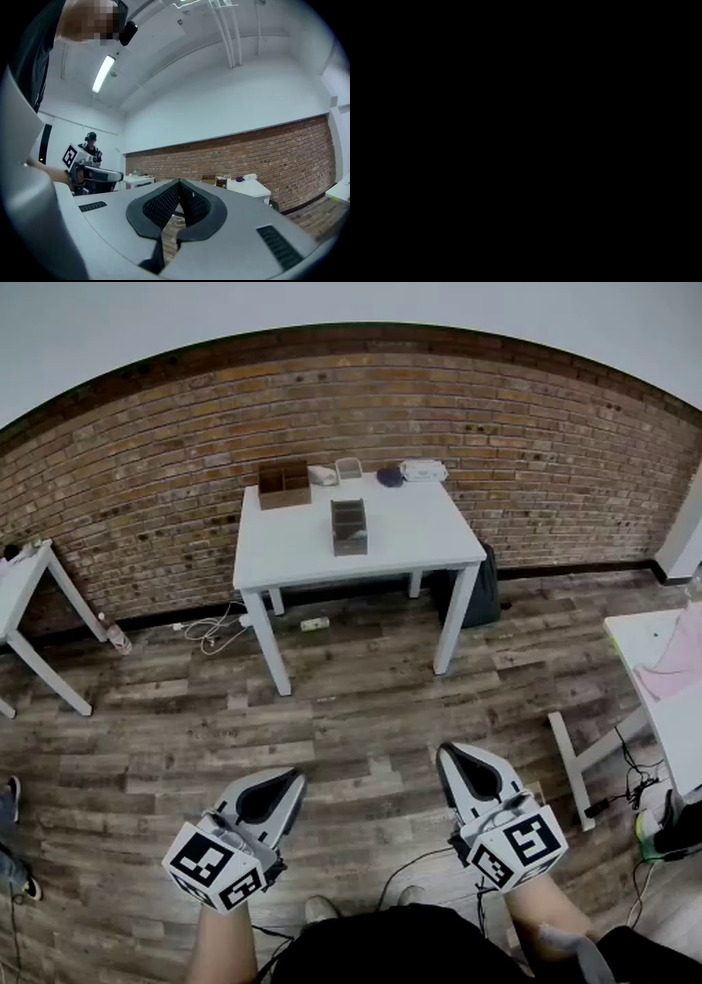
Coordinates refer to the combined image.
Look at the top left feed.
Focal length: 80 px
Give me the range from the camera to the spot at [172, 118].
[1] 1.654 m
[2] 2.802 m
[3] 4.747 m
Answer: [1]
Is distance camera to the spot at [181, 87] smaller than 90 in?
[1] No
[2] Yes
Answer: [2]
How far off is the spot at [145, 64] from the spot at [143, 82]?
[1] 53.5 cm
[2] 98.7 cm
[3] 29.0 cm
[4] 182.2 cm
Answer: [1]
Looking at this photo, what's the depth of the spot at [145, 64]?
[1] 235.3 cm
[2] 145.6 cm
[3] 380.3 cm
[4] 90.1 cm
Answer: [2]
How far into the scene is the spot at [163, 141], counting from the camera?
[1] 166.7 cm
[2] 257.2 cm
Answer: [1]
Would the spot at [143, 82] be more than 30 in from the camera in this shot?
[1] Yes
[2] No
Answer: [1]
